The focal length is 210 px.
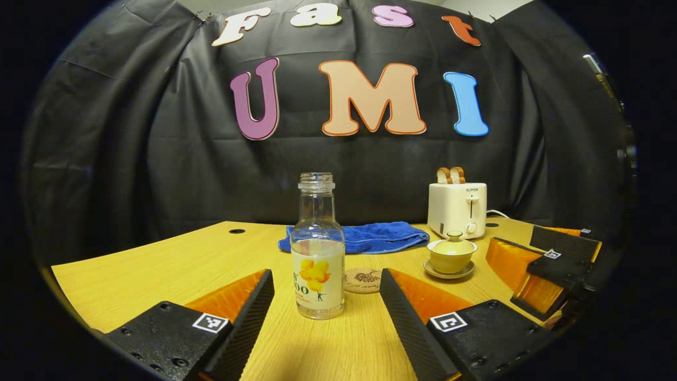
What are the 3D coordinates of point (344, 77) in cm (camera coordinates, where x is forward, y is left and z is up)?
(60.6, -2.6, 43.0)

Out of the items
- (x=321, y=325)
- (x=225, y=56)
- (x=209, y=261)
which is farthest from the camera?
(x=225, y=56)

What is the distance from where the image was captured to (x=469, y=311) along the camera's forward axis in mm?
74

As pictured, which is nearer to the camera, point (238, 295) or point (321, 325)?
point (238, 295)

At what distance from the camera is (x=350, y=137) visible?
0.63 m

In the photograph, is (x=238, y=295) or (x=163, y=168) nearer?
(x=238, y=295)

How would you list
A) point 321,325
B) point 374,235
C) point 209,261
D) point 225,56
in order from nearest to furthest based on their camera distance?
point 321,325 → point 209,261 → point 374,235 → point 225,56

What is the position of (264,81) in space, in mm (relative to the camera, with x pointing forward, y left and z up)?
(610, 257, 438)

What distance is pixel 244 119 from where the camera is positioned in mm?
629

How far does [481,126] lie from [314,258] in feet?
2.50

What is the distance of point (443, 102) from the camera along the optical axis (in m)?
0.60

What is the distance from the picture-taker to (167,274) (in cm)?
25.4

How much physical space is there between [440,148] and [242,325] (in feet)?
2.36

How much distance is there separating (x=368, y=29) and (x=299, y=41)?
0.29 metres

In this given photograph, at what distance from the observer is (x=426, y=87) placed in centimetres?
60.7

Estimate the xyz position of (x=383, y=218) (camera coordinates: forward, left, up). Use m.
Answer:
(0.664, -0.148, -0.103)

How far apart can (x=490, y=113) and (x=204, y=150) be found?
1.11 meters

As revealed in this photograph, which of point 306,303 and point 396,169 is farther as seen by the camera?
point 396,169

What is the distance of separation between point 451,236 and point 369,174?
376mm

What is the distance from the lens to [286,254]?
0.43 metres

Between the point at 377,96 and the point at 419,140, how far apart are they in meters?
0.21

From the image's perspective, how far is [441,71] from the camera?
23.33 inches

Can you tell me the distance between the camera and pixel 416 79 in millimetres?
606
